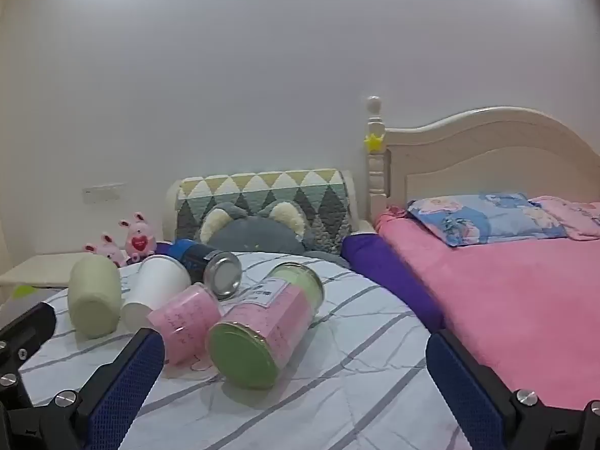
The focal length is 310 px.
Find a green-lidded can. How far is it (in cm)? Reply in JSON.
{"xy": [252, 343], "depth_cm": 22.0}
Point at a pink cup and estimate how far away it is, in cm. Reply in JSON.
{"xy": [185, 322], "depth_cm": 26.7}
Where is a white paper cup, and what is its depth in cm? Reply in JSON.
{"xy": [162, 277], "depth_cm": 33.8}
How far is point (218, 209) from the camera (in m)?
1.087
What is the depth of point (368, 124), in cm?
121.4
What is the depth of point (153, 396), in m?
0.226
